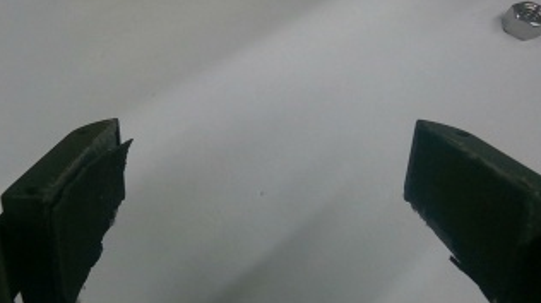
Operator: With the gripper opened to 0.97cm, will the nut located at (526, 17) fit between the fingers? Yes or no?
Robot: no
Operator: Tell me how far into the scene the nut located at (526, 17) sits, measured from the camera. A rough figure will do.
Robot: Looks like 9in.
